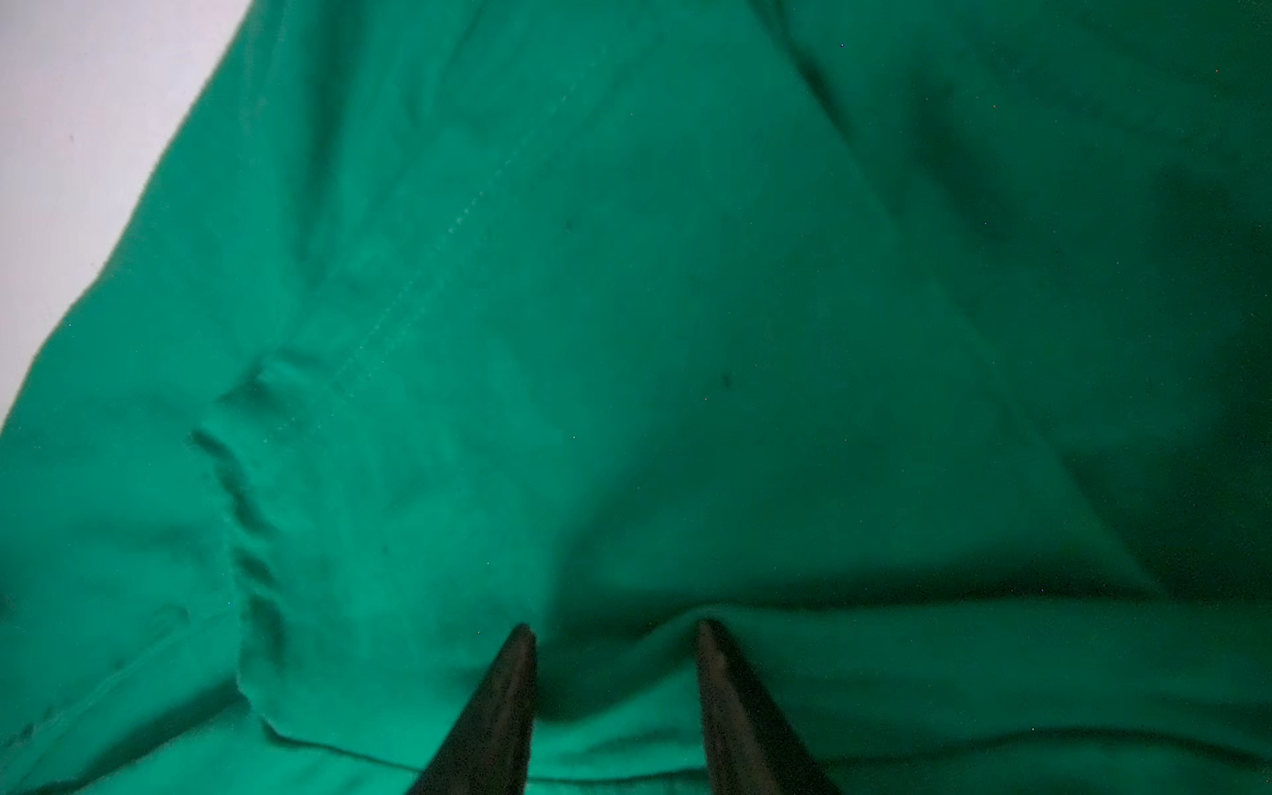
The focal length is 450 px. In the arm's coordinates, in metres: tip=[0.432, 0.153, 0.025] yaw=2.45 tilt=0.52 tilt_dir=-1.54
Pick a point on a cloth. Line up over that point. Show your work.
Cloth: at (603, 321)
Spot straight below the gripper: (616, 640)
Gap right in the picture: about -0.004 m
Gap up in the picture: about 0.064 m
Picture right, in the arm's axes = (cos(yaw), sin(yaw)) = (cos(2.45), sin(2.45)) = (-0.770, 0.638)
Picture up, in the arm's axes = (-sin(yaw), cos(yaw)) = (-0.638, -0.770)
Move = gap right * picture right + gap up * picture up = -0.004 * (-0.770, 0.638) + 0.064 * (-0.638, -0.770) = (-0.038, -0.052) m
Goal = tip + move = (0.432, 0.153) + (-0.038, -0.052) = (0.394, 0.101) m
Distance to move = sqrt((-0.038)^2 + (-0.052)^2) = 0.064 m
Lined up already (within 0.02 m)? 0.064 >= 0.02, so no
